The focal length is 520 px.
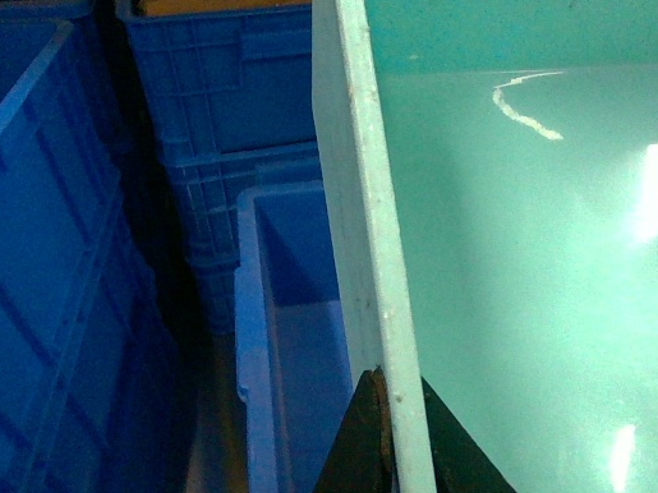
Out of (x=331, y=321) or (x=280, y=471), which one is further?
(x=331, y=321)

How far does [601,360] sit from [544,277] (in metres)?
0.033

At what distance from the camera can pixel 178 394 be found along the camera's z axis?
703mm

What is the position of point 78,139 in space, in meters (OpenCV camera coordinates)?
(-0.227, -0.097, 0.482)

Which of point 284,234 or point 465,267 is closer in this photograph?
point 465,267

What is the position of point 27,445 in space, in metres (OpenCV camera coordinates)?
(-0.203, 0.135, 0.348)

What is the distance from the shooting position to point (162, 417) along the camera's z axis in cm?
64.9

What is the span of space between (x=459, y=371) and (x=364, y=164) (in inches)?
4.38

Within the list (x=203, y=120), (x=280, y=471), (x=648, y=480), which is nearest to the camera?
(x=648, y=480)

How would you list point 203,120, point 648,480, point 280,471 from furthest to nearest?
point 203,120 → point 280,471 → point 648,480

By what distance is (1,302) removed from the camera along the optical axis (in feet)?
1.104

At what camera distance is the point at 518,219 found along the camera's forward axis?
0.181 meters

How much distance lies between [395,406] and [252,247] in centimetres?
38.5

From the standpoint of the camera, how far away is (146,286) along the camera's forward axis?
64.3 centimetres

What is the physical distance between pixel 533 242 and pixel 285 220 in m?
0.369

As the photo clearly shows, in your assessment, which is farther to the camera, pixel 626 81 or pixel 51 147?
pixel 51 147

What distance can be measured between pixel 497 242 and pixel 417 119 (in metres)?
0.052

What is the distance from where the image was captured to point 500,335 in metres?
0.167

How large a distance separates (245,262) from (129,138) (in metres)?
0.264

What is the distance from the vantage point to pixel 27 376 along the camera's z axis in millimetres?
358

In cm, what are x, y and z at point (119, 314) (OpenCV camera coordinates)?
(-21.6, 7.1, 53.9)

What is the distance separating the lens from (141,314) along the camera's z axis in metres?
0.606

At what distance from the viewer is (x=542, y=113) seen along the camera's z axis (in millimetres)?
191
